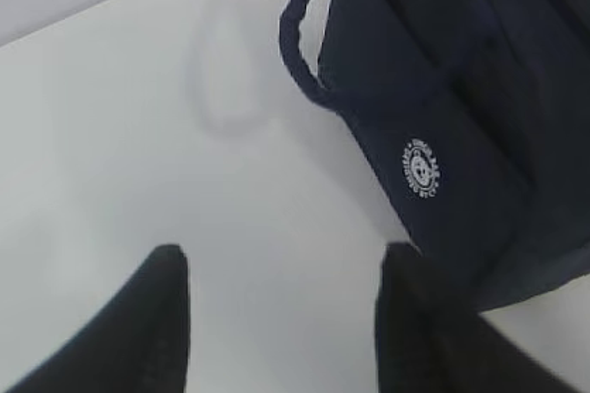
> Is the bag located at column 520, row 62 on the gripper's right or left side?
right
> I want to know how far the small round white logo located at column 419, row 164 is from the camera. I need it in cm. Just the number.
38.2
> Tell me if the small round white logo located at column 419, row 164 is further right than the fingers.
yes
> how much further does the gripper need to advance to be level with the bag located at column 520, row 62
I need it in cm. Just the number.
17.7
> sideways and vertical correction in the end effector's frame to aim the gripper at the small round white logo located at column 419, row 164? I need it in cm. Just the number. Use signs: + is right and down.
[7.9, 8.9]
